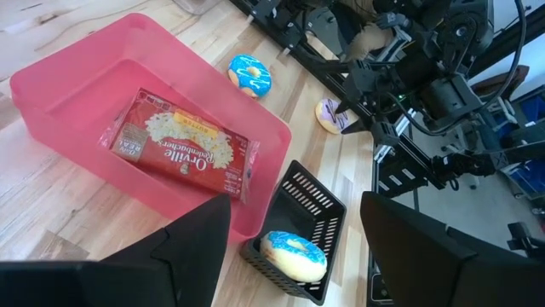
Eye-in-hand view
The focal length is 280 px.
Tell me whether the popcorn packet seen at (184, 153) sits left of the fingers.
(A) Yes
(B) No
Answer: (A) Yes
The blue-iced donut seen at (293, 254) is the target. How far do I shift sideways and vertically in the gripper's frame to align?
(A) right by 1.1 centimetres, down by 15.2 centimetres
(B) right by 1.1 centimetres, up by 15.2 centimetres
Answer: (A) right by 1.1 centimetres, down by 15.2 centimetres
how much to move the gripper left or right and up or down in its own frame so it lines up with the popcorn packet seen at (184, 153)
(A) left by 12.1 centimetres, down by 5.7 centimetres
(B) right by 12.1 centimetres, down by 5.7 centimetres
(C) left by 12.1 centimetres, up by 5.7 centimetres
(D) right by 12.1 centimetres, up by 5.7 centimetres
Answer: (A) left by 12.1 centimetres, down by 5.7 centimetres
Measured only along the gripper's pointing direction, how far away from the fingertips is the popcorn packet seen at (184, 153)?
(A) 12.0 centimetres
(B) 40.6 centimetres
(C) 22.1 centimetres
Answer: (C) 22.1 centimetres
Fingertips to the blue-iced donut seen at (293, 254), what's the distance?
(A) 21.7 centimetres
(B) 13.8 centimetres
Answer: (A) 21.7 centimetres
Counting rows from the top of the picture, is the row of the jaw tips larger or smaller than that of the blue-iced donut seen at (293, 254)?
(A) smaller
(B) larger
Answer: (A) smaller
